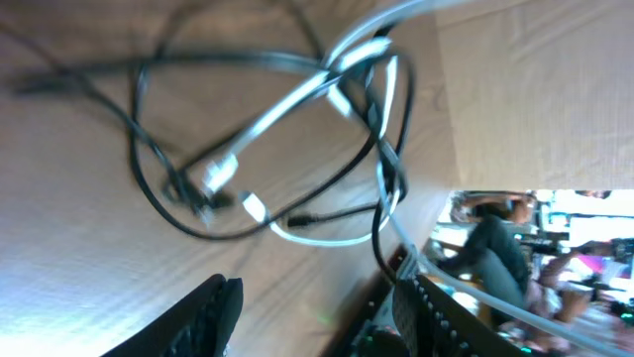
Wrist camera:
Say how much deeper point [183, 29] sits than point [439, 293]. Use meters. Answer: By about 0.180 m.
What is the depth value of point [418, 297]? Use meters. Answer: Looks like 0.083 m.
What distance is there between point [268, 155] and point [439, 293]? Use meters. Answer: Around 0.272 m, point to point.
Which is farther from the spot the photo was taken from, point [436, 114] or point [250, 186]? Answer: The more distant is point [436, 114].
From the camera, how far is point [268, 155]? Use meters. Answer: The camera is 0.333 m from point [268, 155].
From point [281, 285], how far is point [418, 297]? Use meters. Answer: roughly 0.286 m
